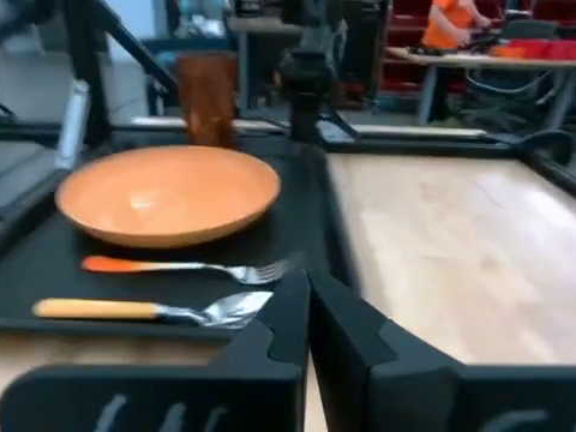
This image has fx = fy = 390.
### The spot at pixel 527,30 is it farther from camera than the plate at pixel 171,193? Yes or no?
Yes.

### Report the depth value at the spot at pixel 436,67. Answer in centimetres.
Around 304.3 centimetres.

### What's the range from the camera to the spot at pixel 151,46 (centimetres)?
Around 238.8 centimetres.

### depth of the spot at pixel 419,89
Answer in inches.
Around 151.5 inches.

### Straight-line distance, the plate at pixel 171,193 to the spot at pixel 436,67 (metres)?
Around 3.056 metres.

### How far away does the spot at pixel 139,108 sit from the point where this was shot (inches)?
Around 126.8 inches.

